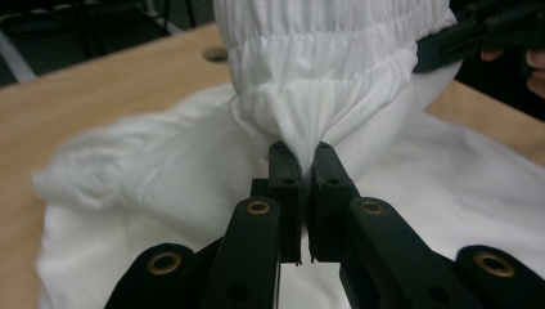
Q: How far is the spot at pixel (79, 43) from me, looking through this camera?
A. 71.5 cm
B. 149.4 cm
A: B. 149.4 cm
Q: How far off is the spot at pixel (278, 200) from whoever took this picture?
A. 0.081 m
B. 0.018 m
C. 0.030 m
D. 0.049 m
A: A. 0.081 m
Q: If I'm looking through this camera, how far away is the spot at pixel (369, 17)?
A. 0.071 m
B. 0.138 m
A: B. 0.138 m
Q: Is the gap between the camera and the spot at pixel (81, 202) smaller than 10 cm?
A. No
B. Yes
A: A. No
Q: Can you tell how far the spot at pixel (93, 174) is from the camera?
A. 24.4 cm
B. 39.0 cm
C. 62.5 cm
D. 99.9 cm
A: A. 24.4 cm
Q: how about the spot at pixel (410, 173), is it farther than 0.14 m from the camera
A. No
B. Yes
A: B. Yes
